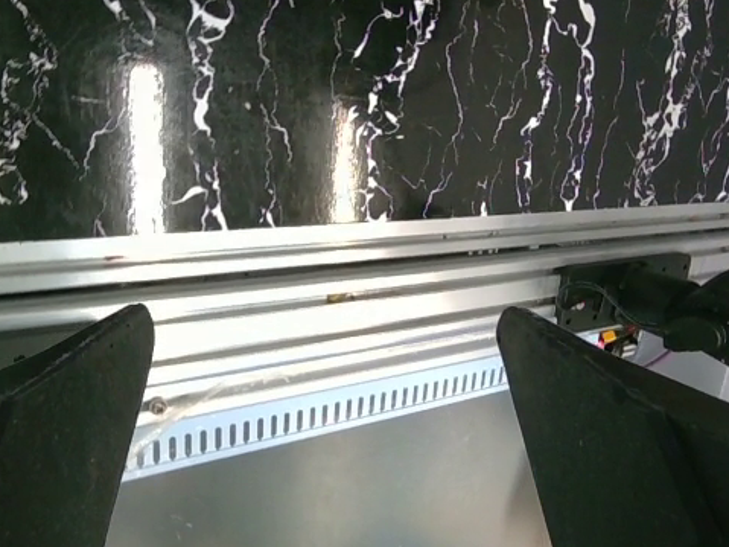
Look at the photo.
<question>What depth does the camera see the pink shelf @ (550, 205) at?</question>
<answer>not found</answer>
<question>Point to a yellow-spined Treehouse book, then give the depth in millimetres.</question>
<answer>yellow-spined Treehouse book not found</answer>
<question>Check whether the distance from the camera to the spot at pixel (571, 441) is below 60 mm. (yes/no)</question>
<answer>no</answer>
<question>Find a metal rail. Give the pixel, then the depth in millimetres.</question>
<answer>(352, 270), 456 mm</answer>
